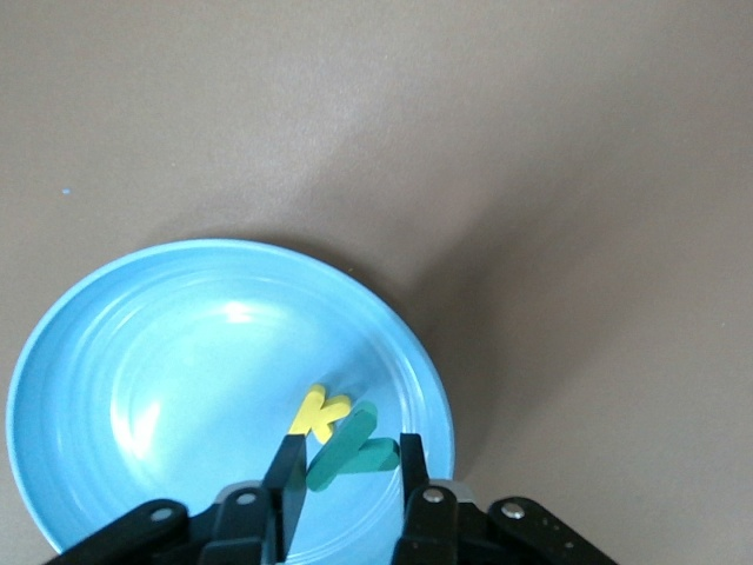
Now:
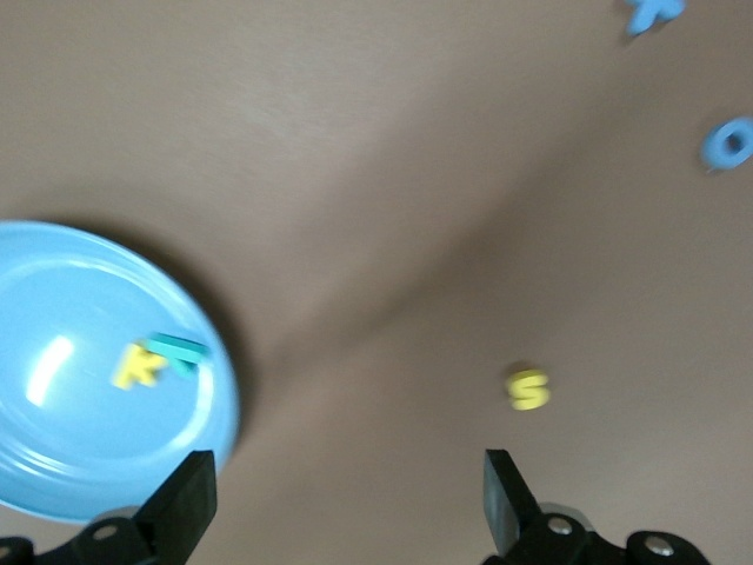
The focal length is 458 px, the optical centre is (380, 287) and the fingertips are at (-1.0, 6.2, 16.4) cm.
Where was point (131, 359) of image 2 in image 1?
[312, 412]
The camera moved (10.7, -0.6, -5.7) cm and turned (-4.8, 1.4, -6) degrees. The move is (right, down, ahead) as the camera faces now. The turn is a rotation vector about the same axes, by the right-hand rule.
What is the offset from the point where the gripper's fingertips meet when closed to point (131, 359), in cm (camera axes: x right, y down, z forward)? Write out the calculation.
In image 1: (312, 412)
Lens distortion: small
Without the rotation = (312, 412) rotated by (4.8, -1.4, 6) degrees = (291, 364)
Disparity in x = 291 - 131 = 160 px
Pixels from centre = 291 - 380 = -89 px
Depth = (focal length * move right - pixels from centre * move ahead) / disparity = (458 * 10.7 - (-89) * (-5.7)) / 160 = (4900.6 - 507.3) / 160 = 4393.3 / 160 = 27.5 cm
Right of the camera ≈ -15.2 cm
Down from the camera ≈ 4.3 cm
From the fingertips = (right, down, depth) - fingertips = (-15.2, 4.3, 27.5) - (-1.0, 6.2, 16.4) = (-14.2, -1.9, 11.1) cm
If I closed now, would that point be between the fingertips? no
